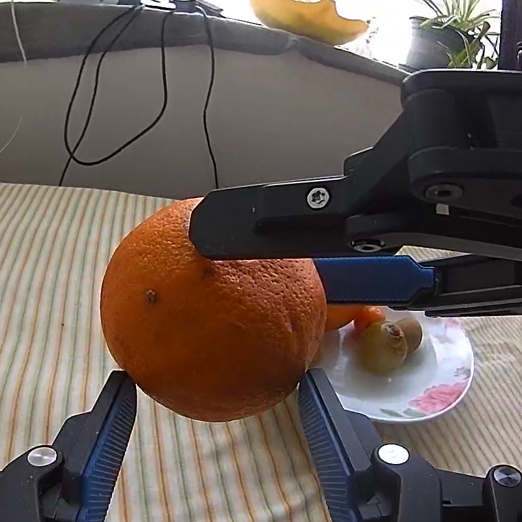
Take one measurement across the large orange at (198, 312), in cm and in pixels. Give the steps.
Actual size ≈ 6.6 cm
Edge pixels: (108, 264), (306, 369)
Size in pixels = √((306 − 108)² + (369 − 264)²) = 224 px
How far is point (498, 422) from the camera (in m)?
0.226
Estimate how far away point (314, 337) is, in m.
0.116
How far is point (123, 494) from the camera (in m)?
0.159
